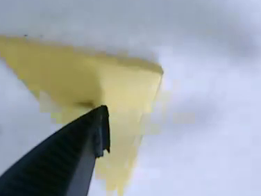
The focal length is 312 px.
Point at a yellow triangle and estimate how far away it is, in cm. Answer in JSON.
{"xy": [76, 75], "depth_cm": 13.9}
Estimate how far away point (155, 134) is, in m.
0.15
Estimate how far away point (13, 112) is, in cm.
14.4
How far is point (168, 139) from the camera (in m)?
0.16
